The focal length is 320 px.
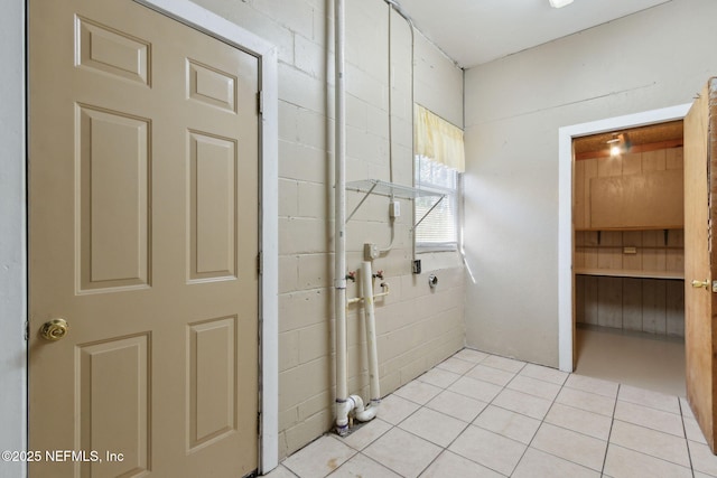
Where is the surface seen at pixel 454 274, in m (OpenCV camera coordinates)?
(1.00, 0.38, 3.40)

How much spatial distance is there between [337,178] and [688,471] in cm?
246

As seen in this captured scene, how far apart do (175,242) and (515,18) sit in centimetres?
312

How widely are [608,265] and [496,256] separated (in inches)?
90.4

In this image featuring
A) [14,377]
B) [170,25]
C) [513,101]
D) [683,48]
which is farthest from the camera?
[513,101]

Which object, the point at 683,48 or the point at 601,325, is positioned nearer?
the point at 683,48

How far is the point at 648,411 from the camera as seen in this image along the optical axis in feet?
7.48

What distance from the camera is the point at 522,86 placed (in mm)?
3197

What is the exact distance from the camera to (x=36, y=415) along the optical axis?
109 cm

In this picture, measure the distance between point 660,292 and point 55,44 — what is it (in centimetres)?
590

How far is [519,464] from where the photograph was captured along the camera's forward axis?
1747mm

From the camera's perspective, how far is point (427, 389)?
8.66 ft

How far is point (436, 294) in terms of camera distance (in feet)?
10.2

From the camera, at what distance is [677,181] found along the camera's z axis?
151 inches

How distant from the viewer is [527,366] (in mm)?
3092

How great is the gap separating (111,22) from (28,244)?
0.87m

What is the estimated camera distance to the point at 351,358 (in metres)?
2.25

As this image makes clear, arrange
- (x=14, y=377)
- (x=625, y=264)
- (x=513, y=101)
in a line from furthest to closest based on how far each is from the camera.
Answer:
(x=625, y=264)
(x=513, y=101)
(x=14, y=377)

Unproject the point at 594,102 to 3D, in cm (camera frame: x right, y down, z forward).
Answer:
(206, -119, 283)

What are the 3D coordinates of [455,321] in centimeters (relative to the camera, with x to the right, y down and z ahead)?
(102, 87, 342)

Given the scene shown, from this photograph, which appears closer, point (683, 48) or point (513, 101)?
point (683, 48)

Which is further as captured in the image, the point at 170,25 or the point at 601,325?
the point at 601,325

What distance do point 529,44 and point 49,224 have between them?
12.4 feet
